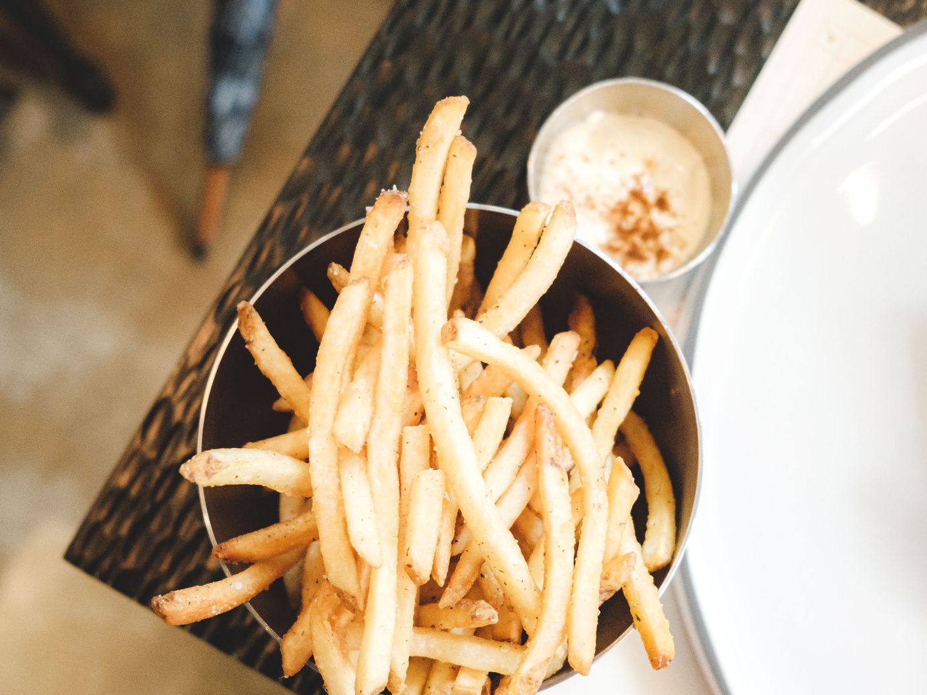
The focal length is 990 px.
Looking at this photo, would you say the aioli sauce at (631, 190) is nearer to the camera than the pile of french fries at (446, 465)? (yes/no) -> no
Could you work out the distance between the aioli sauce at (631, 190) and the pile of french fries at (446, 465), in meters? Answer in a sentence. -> The aioli sauce at (631, 190) and the pile of french fries at (446, 465) sit about 0.128 m from each other.
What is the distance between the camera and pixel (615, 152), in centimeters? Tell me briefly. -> The camera is separated from pixel (615, 152) by 29.6 cm.
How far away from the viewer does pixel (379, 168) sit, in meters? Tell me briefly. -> The camera sees pixel (379, 168) at a depth of 0.304 m.
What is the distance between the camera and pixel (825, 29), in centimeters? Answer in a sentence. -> Relative to the camera, pixel (825, 29) sits at a depth of 31.9 cm.
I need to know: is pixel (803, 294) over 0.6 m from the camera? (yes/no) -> no
